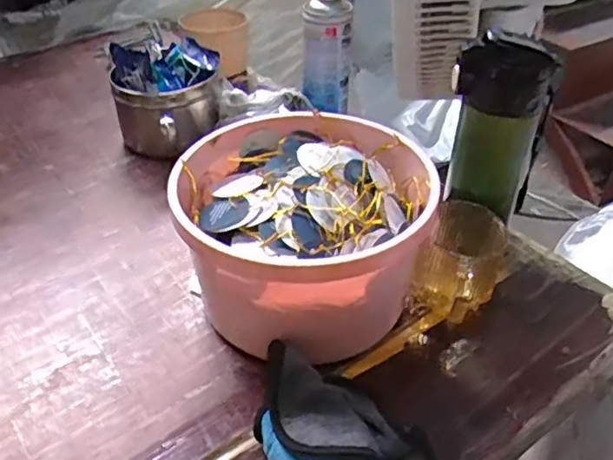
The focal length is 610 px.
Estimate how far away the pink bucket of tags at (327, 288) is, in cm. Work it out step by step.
Edge pixels: (166, 195), (440, 195)
True size ≈ 24.7 cm
Size in the image = 440 - 166 = 274 px
Distance from the camera = focal length · true size / size in the image = 610 · 24.7 / 274 = 55.0 cm
